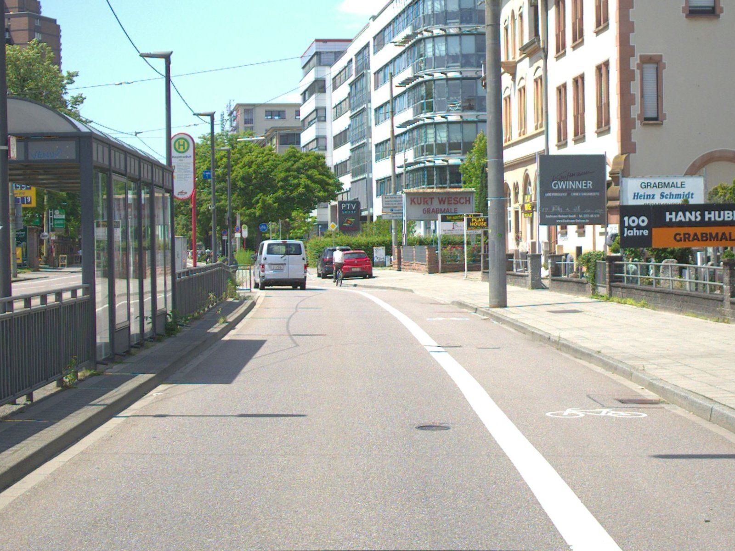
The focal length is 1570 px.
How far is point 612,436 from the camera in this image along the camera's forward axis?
12.5 meters

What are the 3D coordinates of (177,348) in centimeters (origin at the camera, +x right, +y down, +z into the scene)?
(-251, 95, 2080)

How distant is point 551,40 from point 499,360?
4287 centimetres

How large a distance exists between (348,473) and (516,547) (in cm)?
265

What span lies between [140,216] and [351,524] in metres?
11.7

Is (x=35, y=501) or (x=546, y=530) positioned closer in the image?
(x=546, y=530)

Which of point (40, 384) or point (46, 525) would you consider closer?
point (46, 525)

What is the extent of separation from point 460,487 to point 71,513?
243 cm

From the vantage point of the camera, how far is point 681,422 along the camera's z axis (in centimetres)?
1349

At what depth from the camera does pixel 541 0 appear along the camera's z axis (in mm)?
65644

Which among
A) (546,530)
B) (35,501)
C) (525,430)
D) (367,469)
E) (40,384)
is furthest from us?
(40,384)

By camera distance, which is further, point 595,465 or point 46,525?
point 595,465

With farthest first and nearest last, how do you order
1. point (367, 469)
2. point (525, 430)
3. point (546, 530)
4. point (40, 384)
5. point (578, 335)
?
point (578, 335) > point (40, 384) > point (525, 430) > point (367, 469) > point (546, 530)

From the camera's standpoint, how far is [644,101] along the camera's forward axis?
49130 mm

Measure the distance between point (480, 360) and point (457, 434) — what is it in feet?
26.0

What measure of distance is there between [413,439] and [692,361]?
6877 millimetres

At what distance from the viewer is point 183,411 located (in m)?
14.3

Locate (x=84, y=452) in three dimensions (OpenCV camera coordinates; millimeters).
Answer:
(-2057, 1281, 11490)

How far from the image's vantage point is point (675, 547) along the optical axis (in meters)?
7.92

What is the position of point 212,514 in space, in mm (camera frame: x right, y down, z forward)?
(-867, 1330, 8831)

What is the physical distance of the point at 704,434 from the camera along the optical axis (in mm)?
12567

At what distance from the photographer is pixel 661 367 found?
17878 millimetres

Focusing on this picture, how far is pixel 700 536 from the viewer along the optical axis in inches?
322
